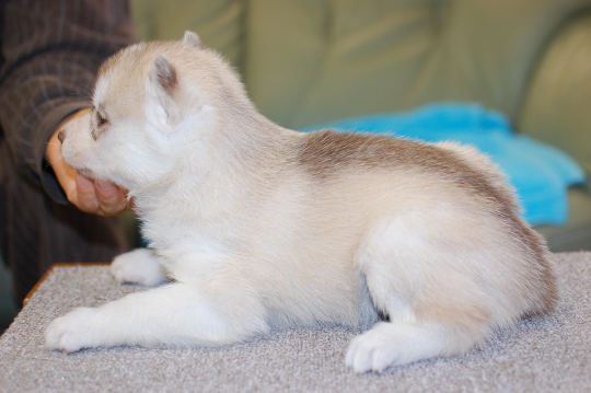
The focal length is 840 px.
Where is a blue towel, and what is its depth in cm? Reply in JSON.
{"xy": [491, 140], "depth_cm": 106.1}
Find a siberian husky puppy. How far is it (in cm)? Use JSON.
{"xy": [291, 224], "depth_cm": 56.7}
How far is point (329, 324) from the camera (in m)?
0.592
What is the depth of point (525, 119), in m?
1.130
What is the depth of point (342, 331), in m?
0.585
